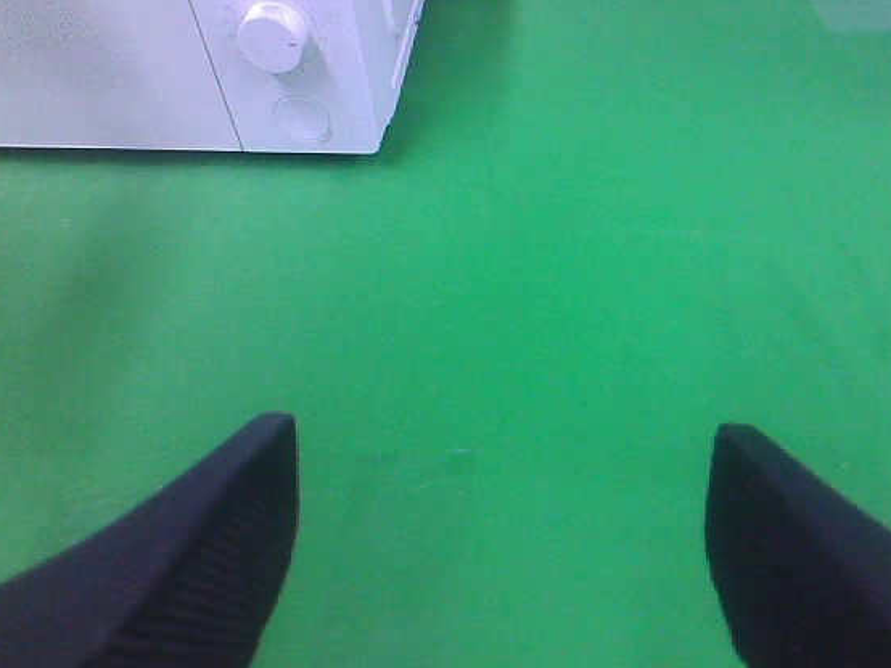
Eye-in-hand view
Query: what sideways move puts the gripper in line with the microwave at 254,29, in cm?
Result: 13.3 centimetres to the left, roughly.
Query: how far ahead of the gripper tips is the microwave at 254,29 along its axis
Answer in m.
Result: Around 0.361 metres to go.
